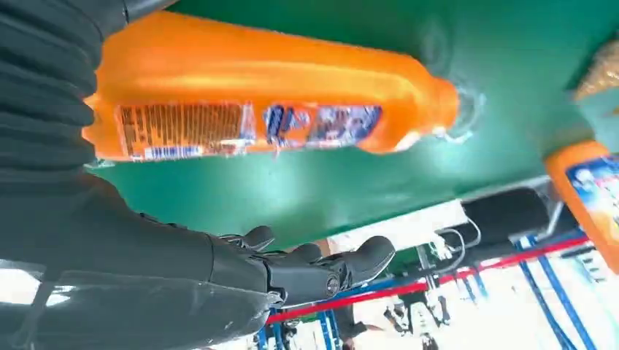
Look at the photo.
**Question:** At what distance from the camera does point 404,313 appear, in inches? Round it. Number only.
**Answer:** 141

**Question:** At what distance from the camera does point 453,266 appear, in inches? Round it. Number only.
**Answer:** 31

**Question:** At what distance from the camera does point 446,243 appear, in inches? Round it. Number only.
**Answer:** 31

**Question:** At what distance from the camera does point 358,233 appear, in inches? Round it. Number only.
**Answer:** 30

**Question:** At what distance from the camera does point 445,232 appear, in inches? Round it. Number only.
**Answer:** 30

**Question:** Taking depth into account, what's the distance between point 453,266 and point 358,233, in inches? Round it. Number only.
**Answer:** 10

